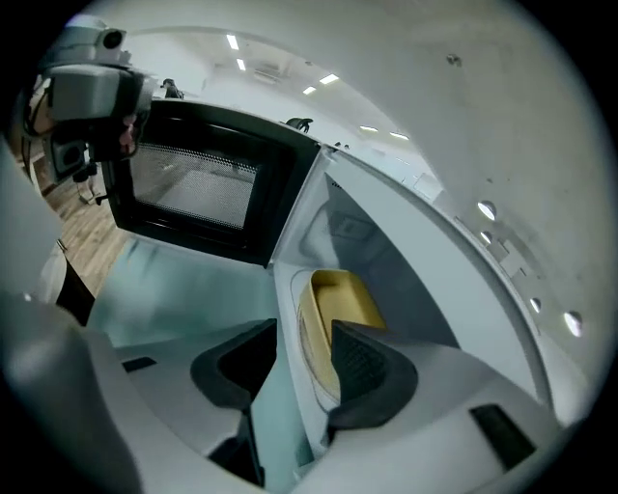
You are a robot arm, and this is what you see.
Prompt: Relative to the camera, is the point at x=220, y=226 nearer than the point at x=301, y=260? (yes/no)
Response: Yes.

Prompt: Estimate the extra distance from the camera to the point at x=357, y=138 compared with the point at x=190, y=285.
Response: How much farther the point at x=357, y=138 is than the point at x=190, y=285 from the camera: 460.0 cm.

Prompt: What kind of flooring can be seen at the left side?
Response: Wood-look flooring

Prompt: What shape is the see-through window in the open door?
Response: Roughly rectangular

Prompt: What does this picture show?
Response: A fisheye view from a robot gripper reaching toward a yellow container inside an open microwave, with another robot arm at the upper left.

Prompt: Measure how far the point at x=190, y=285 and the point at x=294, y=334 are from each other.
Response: The direct distance between the point at x=190, y=285 and the point at x=294, y=334 works out to 19.3 cm.

